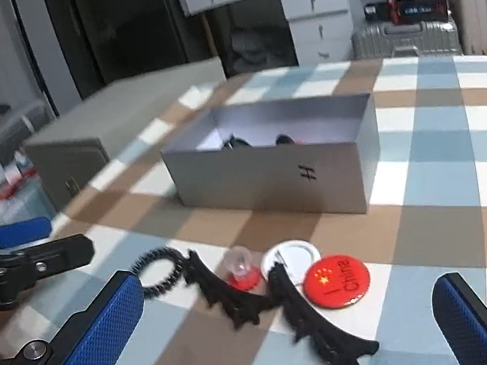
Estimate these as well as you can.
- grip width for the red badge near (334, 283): 4.2 cm
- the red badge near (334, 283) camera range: 21.0 cm
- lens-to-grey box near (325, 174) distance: 25.8 cm
